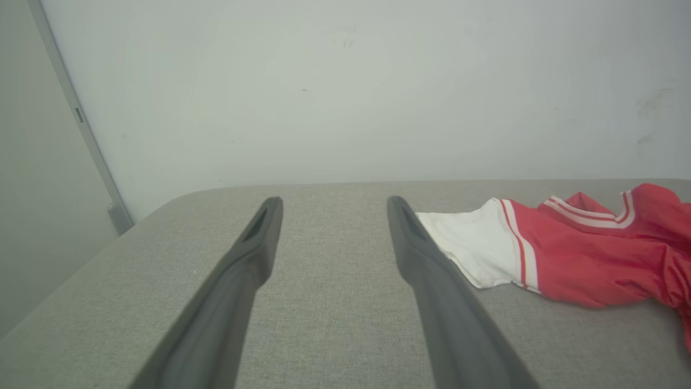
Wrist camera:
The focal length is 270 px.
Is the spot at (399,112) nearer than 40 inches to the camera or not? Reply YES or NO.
YES.
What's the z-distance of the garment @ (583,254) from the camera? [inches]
10.1
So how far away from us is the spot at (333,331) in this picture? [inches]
9.2
